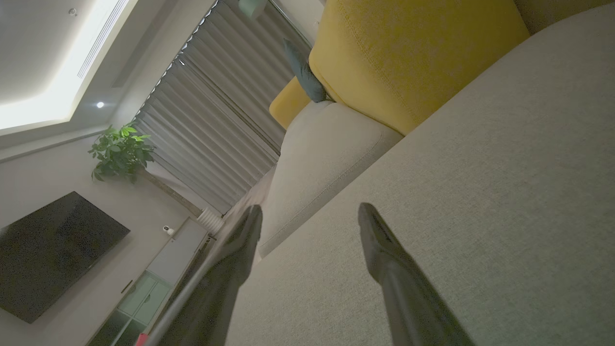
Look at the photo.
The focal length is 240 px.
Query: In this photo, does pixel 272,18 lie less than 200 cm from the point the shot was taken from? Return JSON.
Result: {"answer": false}
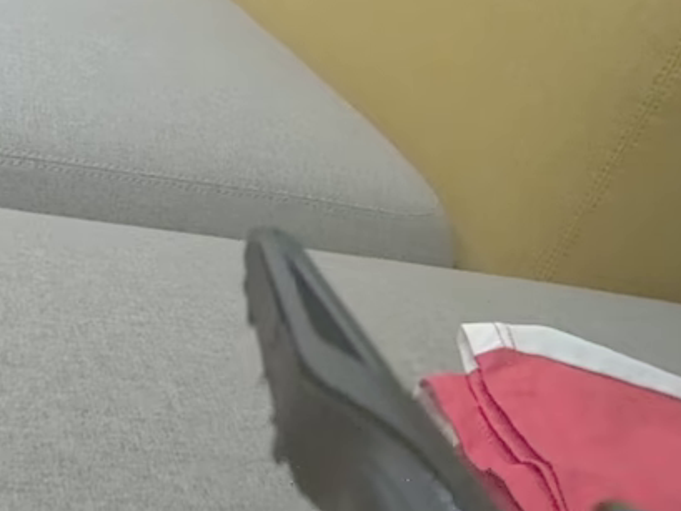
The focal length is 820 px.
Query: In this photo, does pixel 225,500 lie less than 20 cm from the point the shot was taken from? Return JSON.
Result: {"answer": false}
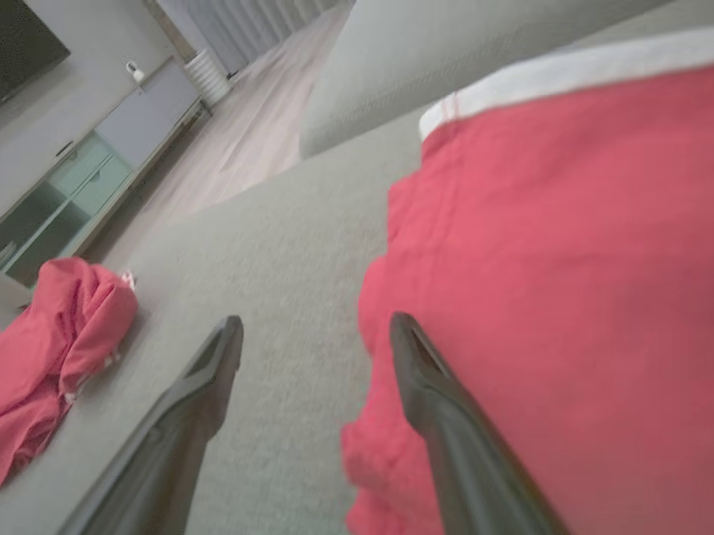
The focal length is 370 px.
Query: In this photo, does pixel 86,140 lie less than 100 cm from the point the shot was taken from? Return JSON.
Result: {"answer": false}
